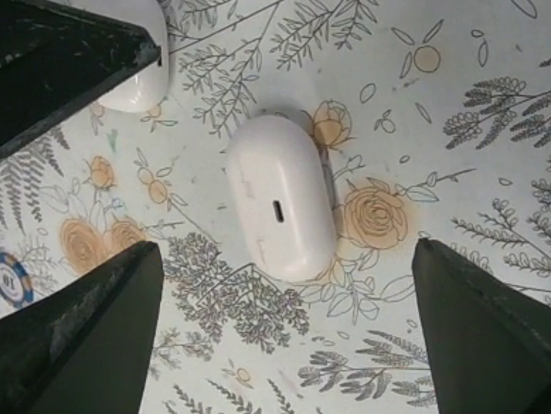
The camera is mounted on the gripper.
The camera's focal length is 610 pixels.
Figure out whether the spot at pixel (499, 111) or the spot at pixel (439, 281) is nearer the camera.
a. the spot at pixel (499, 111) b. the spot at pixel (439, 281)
b

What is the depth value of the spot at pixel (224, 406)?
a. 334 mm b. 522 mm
a

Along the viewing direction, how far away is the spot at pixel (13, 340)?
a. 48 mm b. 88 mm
b

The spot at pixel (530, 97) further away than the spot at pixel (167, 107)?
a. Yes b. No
b

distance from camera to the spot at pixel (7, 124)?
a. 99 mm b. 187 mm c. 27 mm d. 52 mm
b

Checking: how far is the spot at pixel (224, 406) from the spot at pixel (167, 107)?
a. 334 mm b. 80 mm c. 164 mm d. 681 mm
c

